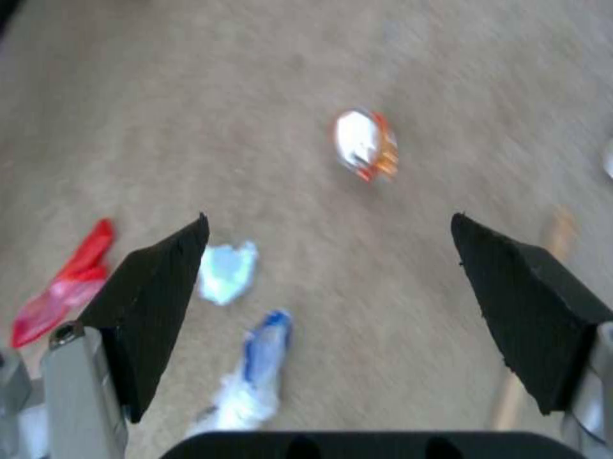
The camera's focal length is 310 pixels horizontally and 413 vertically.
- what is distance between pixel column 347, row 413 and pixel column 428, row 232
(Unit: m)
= 0.178
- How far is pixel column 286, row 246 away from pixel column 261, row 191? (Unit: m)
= 0.074
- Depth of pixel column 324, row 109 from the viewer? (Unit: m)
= 0.432
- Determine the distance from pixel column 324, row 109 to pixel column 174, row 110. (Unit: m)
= 0.268
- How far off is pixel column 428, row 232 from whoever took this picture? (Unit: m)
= 0.356
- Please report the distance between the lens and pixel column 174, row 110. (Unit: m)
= 0.524
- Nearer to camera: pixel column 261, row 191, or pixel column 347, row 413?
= pixel column 347, row 413
